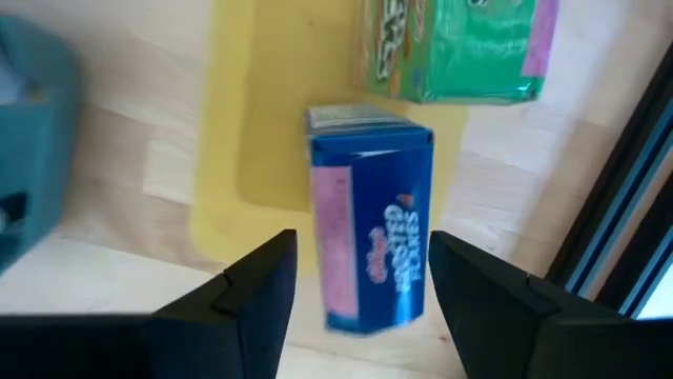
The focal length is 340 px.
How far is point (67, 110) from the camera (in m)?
0.20
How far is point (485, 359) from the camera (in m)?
0.07
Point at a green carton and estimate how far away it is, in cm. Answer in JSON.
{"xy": [452, 47], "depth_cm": 10.0}
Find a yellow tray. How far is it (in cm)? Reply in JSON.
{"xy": [227, 125], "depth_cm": 22.2}
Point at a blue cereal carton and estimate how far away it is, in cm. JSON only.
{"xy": [374, 220], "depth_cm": 10.7}
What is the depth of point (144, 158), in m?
0.22
